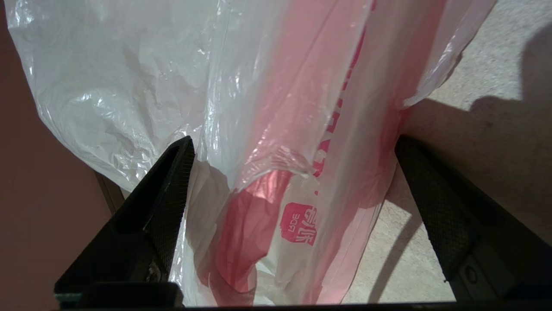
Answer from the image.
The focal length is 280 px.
What's the distance to point <38, 299> from the camera position?
656 mm
Looking at this photo, what's the depth of point <33, 241>?
662 mm
Compute the depth of point <16, 234> in camera coordinates.
646 mm
Estimate the distance that separates point <38, 276> and point <25, 295>.
43 mm
